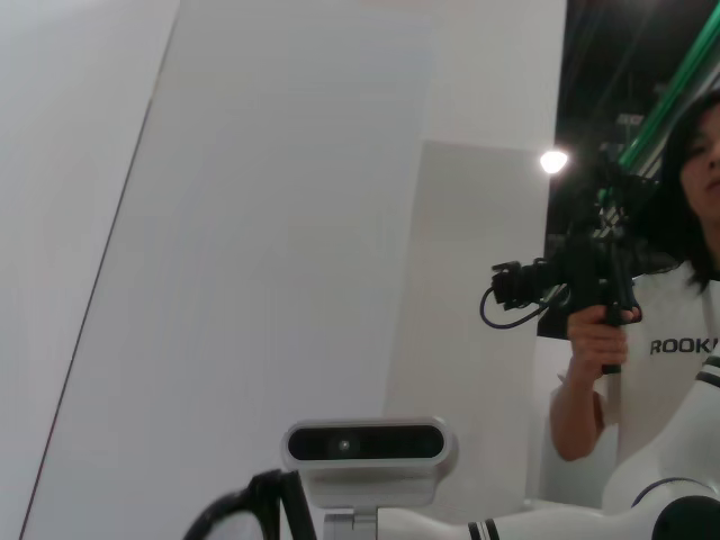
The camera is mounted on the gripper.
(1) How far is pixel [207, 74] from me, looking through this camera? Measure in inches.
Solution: Roughly 39.6in.
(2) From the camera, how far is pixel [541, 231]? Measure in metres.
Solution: Roughly 1.957m.
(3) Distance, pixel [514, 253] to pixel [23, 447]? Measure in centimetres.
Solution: Roughly 143.7cm.
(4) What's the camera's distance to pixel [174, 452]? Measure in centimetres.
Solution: Roughly 80.5cm.
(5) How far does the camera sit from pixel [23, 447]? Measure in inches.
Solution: Roughly 29.5in.
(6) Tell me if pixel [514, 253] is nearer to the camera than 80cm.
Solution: Nope.
